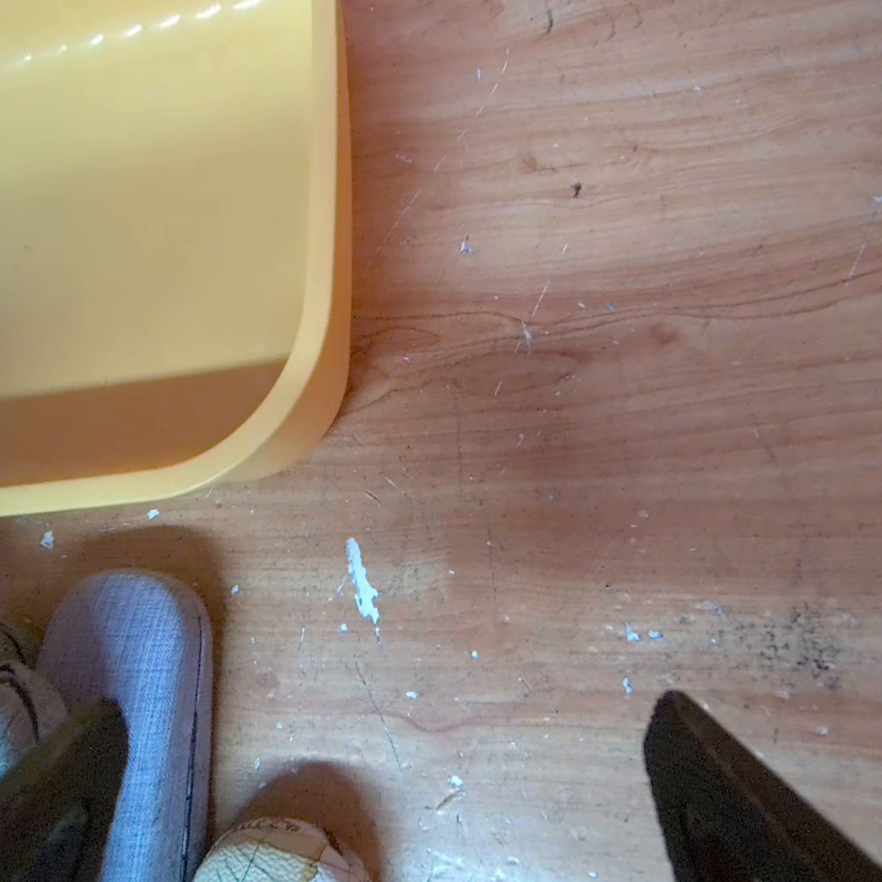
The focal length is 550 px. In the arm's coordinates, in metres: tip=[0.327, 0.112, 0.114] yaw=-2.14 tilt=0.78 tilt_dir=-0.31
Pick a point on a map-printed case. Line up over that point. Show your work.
Map-printed case: pixel (283, 867)
Going straight down, the gripper lands at: (464, 658)
Gap right in the image ≈ -0.051 m
Gap up in the image ≈ -0.052 m
Image right, in the arm's axes = (cos(yaw), sin(yaw)) = (cos(-2.14), sin(-2.14)) = (-0.539, -0.842)
Image up, in the arm's axes = (-sin(yaw), cos(yaw)) = (0.842, -0.539)
Move = gap right · image right + gap up · image up = -0.051 · (-0.539, -0.842) + (-0.052) · (0.842, -0.539) = (-0.016, 0.071) m
Goal = tip + move = (0.327, 0.112) + (-0.016, 0.071) = (0.311, 0.183) m
Distance to move = √((-0.016)² + 0.071²) = 0.073 m
Lined up before moving (within 0.02 m)? 0.073 ≥ 0.02, so no
